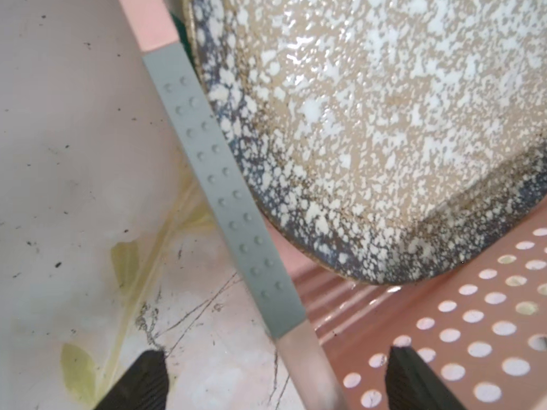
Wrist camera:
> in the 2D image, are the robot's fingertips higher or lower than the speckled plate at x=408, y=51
lower
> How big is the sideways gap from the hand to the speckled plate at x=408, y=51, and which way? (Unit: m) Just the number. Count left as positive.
-0.057
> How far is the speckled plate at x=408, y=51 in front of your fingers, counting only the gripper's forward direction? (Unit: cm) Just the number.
9.8
